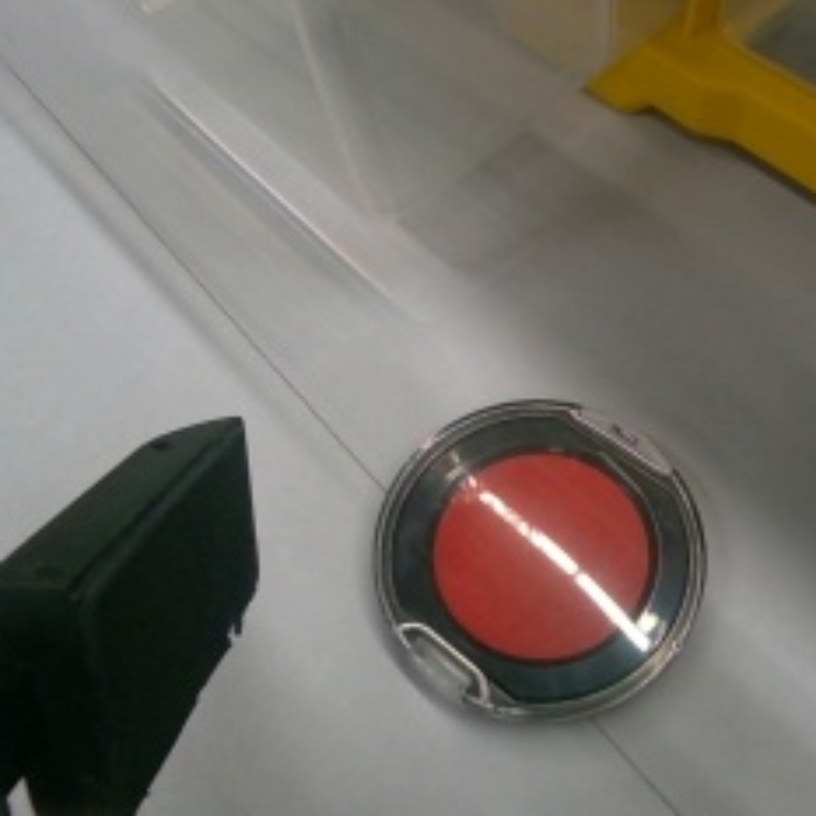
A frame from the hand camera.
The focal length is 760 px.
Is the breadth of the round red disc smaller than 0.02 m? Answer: no
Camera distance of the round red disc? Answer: 0.142 m from the camera.
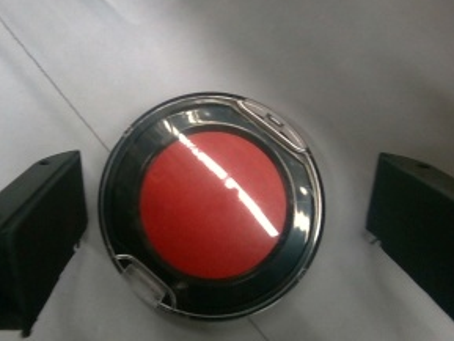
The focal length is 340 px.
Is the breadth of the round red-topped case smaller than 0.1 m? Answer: yes
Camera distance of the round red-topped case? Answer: 0.094 m from the camera.
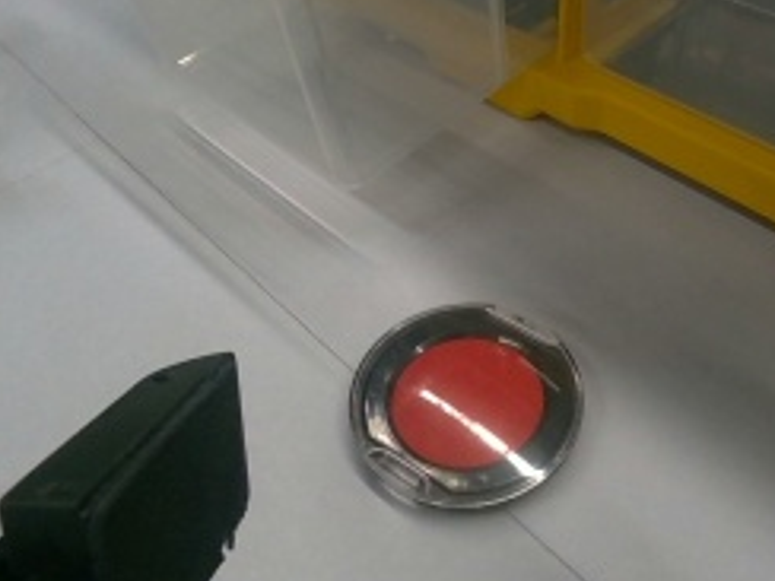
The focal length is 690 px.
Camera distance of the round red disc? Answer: 0.183 m from the camera.
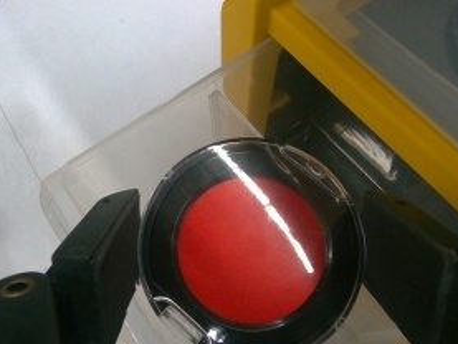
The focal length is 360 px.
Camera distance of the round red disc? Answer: 0.082 m from the camera.
